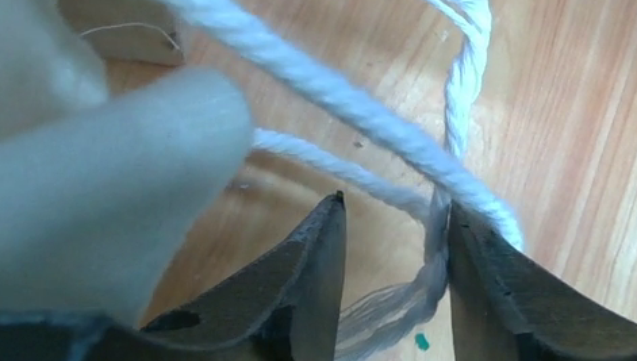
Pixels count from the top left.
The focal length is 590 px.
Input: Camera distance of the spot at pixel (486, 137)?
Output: Approximately 18.7cm.
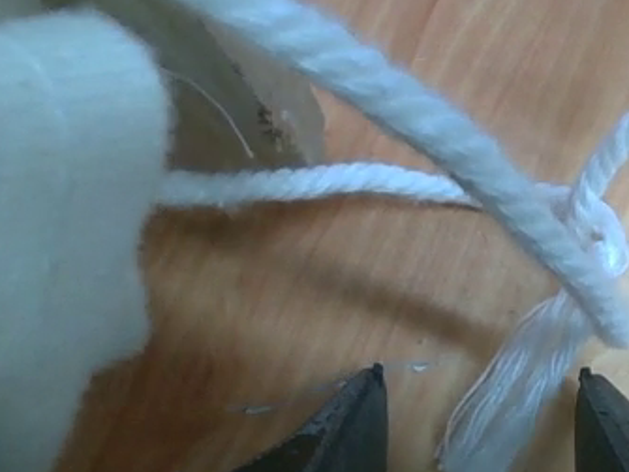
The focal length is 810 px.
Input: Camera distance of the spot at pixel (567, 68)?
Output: Approximately 15.7cm.
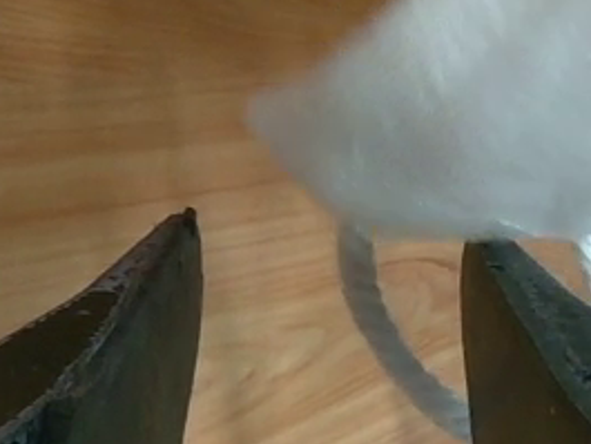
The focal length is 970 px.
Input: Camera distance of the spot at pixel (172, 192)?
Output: Approximately 18.3cm.
